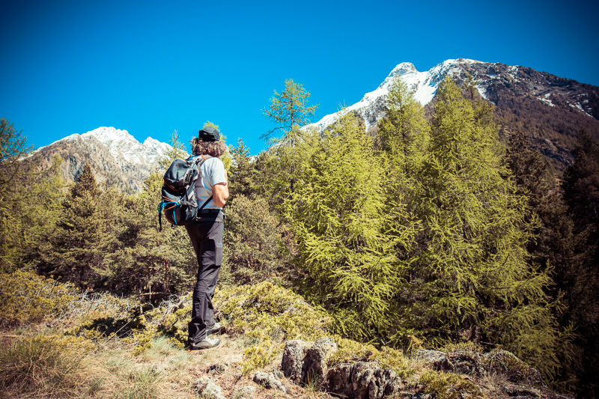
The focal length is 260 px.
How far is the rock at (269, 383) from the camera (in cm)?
245.3
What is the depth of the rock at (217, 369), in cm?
260.6
